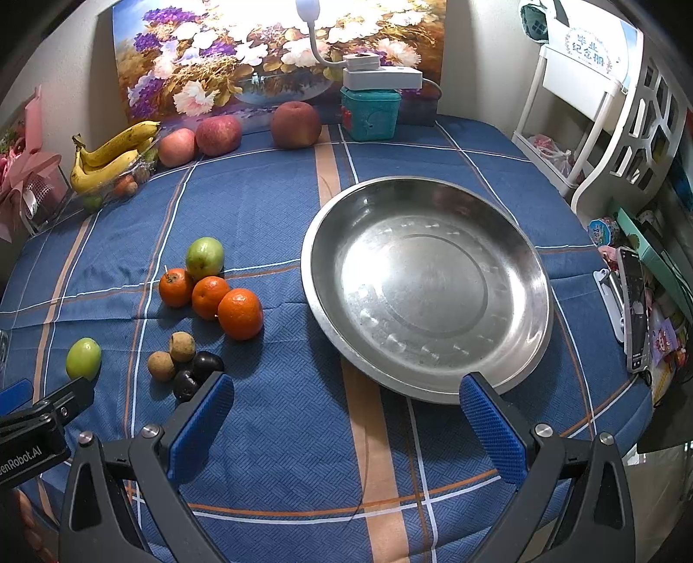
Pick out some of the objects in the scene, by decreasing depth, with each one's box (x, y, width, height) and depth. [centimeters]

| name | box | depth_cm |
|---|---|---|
| teal plastic box | [340, 87, 61, 54] | 32.4 |
| red apple | [196, 115, 46, 42] | 31.4 |
| red apple | [159, 128, 37, 40] | 31.3 |
| red apple | [270, 101, 51, 48] | 30.9 |
| white power strip | [343, 66, 80, 25] | 27.9 |
| round metal tray | [301, 177, 252, 227] | 23.6 |
| brown longan | [169, 332, 27, 31] | 18.1 |
| black round fruit | [191, 351, 34, 34] | 17.6 |
| brown longan | [147, 351, 28, 31] | 17.0 |
| black round fruit | [173, 370, 27, 32] | 16.6 |

